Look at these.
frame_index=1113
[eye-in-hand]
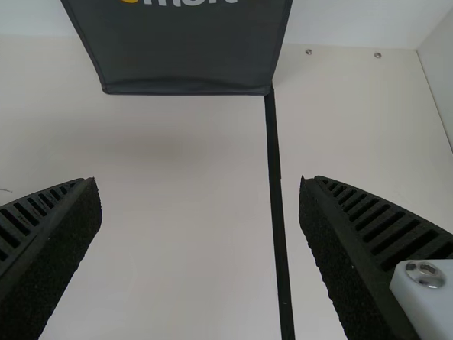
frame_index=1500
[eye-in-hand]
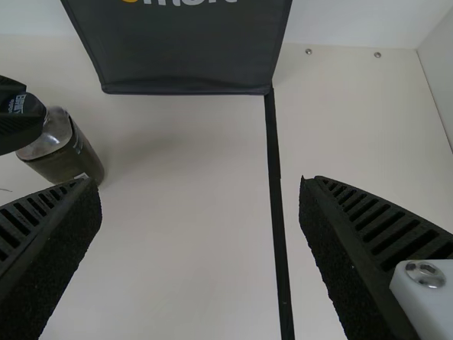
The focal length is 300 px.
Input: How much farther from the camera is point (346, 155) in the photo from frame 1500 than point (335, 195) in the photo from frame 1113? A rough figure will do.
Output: 40cm
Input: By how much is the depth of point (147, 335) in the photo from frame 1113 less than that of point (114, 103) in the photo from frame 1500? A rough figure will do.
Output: 14cm
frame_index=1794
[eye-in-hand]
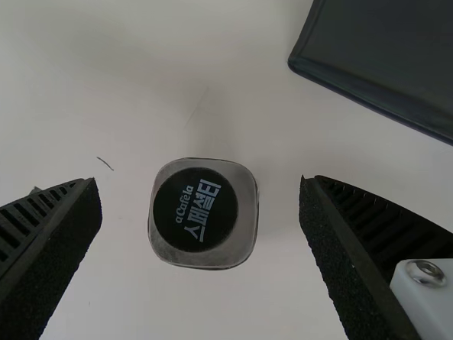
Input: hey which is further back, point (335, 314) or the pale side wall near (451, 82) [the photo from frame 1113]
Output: The pale side wall near (451, 82)
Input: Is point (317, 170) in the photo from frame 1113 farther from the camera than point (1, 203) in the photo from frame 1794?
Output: Yes
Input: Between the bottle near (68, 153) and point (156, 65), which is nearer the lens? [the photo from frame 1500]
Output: The bottle near (68, 153)
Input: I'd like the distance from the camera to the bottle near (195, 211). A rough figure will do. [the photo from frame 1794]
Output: 13cm
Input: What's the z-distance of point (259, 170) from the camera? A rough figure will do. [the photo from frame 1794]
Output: 30cm
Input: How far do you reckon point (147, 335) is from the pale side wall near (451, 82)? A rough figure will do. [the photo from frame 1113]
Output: 63cm
